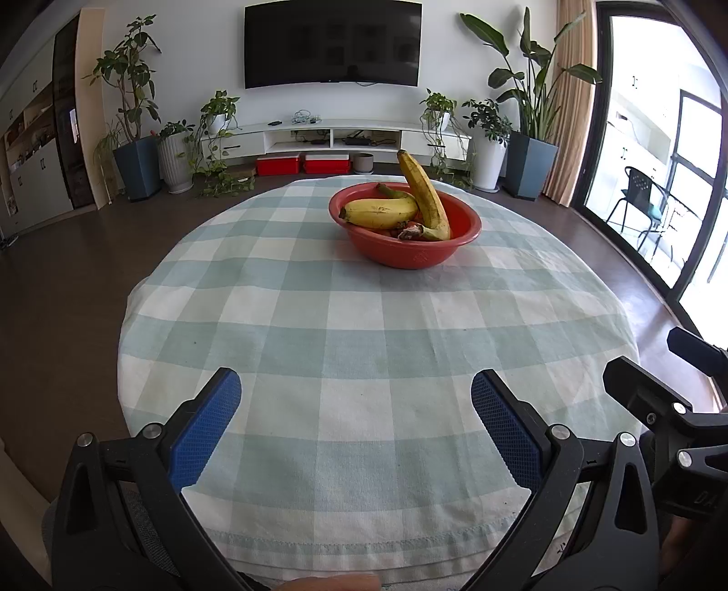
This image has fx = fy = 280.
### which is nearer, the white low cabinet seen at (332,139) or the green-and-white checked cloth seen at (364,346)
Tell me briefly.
the green-and-white checked cloth

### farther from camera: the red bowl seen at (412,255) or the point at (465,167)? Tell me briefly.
The point at (465,167) is further away.

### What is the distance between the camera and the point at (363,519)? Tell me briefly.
Its depth is about 13.1 cm.

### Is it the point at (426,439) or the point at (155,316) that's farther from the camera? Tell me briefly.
The point at (155,316), it's more distant.

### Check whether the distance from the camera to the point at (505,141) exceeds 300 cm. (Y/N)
N.

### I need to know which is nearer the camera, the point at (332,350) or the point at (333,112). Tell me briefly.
The nearer one is the point at (332,350).

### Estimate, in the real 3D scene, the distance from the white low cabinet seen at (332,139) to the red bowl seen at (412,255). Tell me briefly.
Around 183.5 cm.

